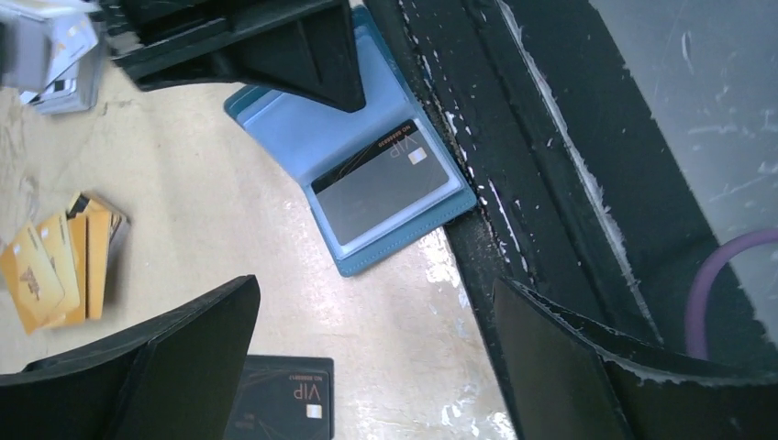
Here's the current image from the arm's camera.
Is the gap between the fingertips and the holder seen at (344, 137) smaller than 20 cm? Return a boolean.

true

